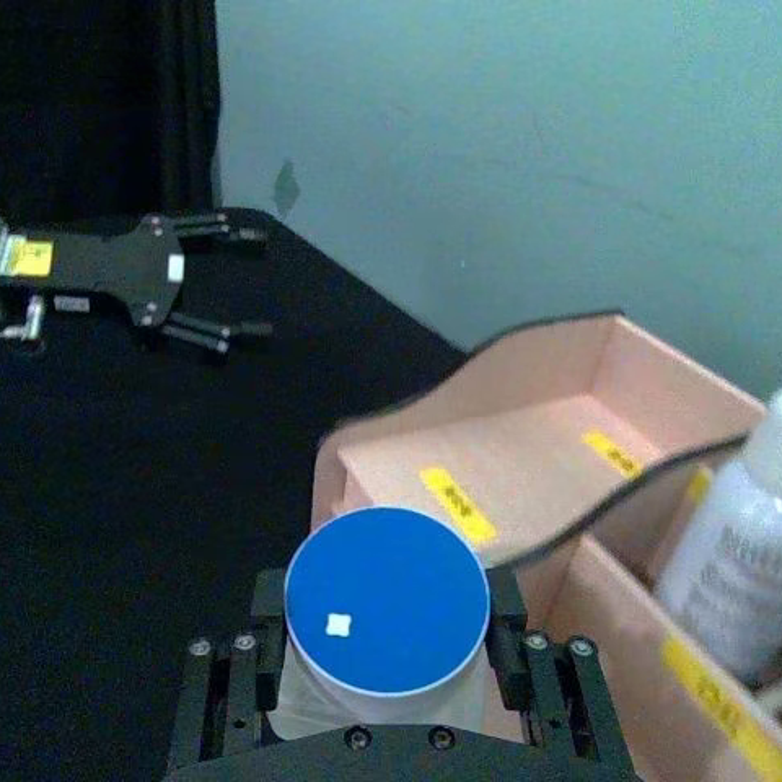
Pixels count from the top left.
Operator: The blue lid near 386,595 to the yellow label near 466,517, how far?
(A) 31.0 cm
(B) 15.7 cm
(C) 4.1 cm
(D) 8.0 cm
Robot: (B)
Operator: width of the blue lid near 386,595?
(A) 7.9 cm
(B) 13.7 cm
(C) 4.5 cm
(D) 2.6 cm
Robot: (C)
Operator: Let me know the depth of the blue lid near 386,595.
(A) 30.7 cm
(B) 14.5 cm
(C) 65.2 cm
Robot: (B)
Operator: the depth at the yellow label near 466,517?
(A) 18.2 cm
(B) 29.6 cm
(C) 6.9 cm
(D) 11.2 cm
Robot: (B)
